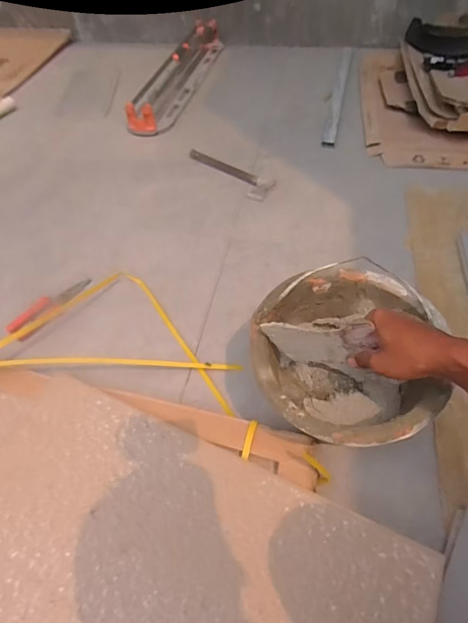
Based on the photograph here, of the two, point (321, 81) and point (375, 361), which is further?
point (321, 81)

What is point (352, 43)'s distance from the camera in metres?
1.469

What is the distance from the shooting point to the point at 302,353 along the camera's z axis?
0.515 m

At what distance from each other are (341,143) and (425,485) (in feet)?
2.857

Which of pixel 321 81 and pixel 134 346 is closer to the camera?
pixel 134 346

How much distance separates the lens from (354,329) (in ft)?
1.478

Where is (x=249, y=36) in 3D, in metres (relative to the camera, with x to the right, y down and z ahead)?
(0.059, -1.062, 1.536)

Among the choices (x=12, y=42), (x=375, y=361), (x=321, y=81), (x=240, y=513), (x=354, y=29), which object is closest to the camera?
(x=375, y=361)

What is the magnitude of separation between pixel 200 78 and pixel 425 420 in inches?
52.93

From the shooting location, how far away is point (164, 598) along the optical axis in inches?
17.58

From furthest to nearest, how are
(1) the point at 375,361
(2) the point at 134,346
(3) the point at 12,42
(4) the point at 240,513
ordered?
(3) the point at 12,42 > (2) the point at 134,346 > (4) the point at 240,513 > (1) the point at 375,361

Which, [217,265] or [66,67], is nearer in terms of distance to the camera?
[217,265]

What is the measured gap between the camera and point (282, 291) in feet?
1.827

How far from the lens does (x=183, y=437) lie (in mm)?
567

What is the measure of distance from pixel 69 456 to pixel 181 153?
82.2 cm

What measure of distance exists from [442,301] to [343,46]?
4.001 feet

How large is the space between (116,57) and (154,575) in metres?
1.630

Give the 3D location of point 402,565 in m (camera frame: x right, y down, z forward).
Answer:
(0.189, 0.284, 0.446)

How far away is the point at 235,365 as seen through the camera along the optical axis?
0.665m

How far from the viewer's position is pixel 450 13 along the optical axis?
135.6cm

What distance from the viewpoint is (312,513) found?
0.485 m

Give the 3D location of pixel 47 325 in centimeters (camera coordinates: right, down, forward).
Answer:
(-33.6, 2.6, 71.8)

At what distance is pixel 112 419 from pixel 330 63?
54.47 inches
